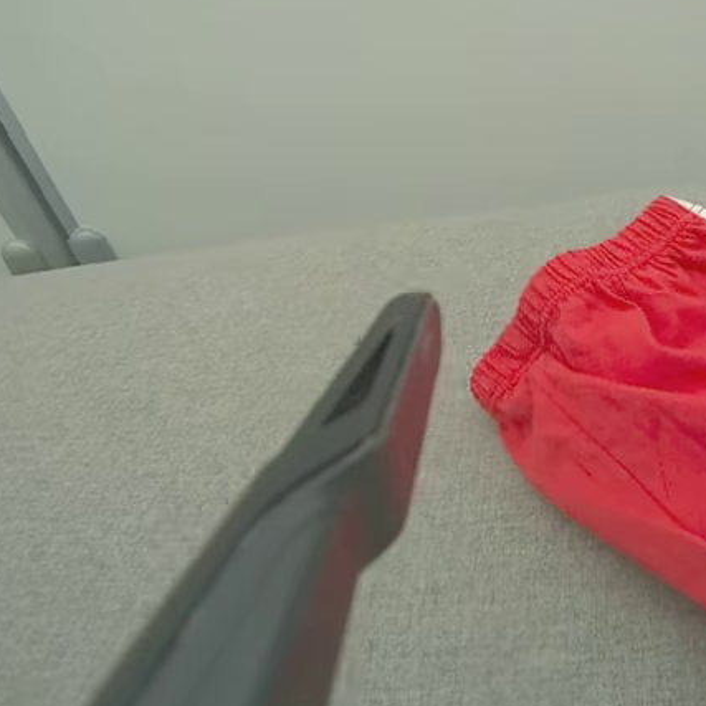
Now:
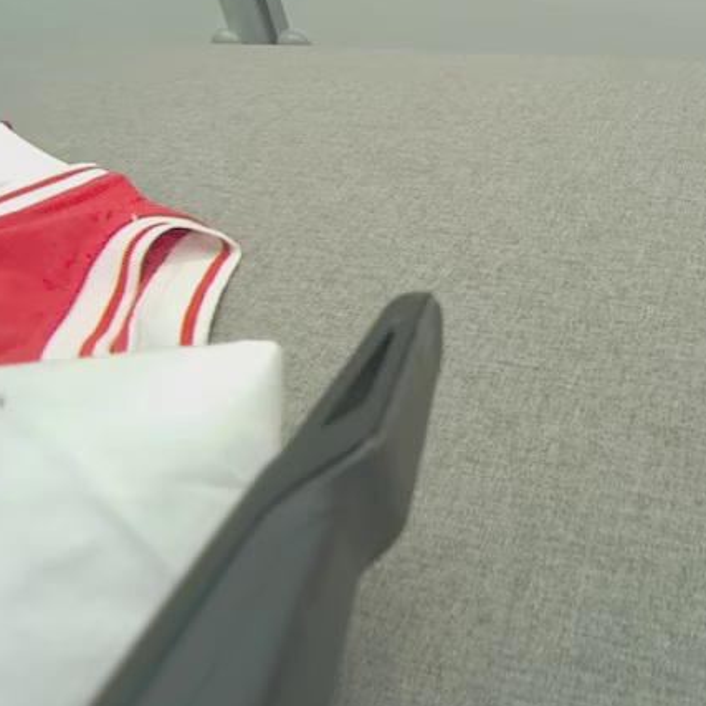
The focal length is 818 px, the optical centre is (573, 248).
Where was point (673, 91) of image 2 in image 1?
[390, 268]
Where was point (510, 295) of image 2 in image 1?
[208, 531]
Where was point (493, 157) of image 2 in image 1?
[211, 379]
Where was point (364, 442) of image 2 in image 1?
on the gripper
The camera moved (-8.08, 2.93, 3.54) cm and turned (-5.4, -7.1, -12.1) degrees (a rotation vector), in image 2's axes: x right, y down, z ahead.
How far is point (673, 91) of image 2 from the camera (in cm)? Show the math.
Same point in image 1: (390, 268)
Lens distortion: small
Corrected for the turn = (390, 268) rotated by (5.4, 7.1, 12.1) degrees = (501, 164)
Shift in x = 501 - 673 = -172 px
Pixels from centre = 501 - 573 = -72 px
Depth = (focal length * move right - pixels from centre * move ahead) / shift = (818 * (-8.08) - (-72) * 3.54) / (-172) = (-6609.44 - (-254.88)) / (-172) = -6354.56 / (-172) = 36.9 cm
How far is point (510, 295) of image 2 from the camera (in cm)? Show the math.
Same point in image 1: (208, 531)
Lens distortion: small
Corrected for the turn = (208, 531) rotated by (5.4, 7.1, 12.1) degrees = (291, 370)
Shift in x = 291 - 510 = -219 px
Pixels from centre = 291 - 573 = -282 px
Depth = (focal length * move right - pixels from centre * move ahead) / shift = (818 * (-8.08) - (-282) * 3.54) / (-219) = (-6609.44 - (-998.28)) / (-219) = -5611.16 / (-219) = 25.6 cm
